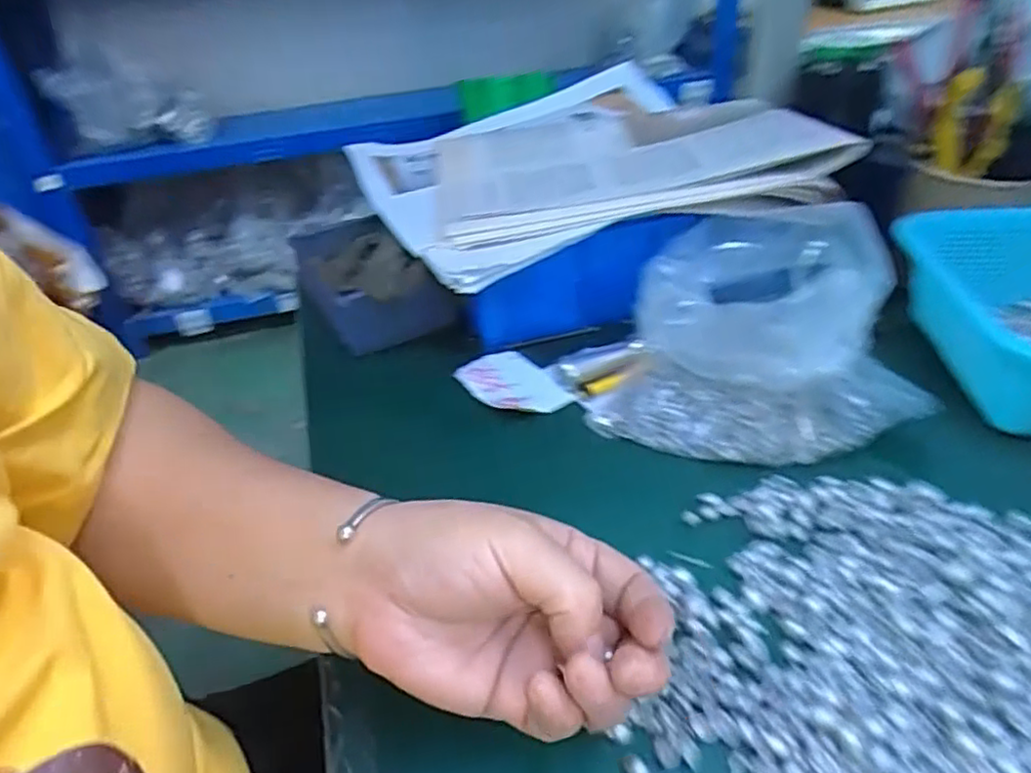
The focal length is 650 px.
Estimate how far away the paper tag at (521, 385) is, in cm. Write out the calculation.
Edge pixels: (453, 375), (576, 400)
Actual size ≈ 8.7 cm
Size in pixels = √((576 - 453)² + (400 - 375)²) = 126 px
Depth = focal length · actual size / size in pixels = 650 · 8.7 / 126 = 44.9 cm
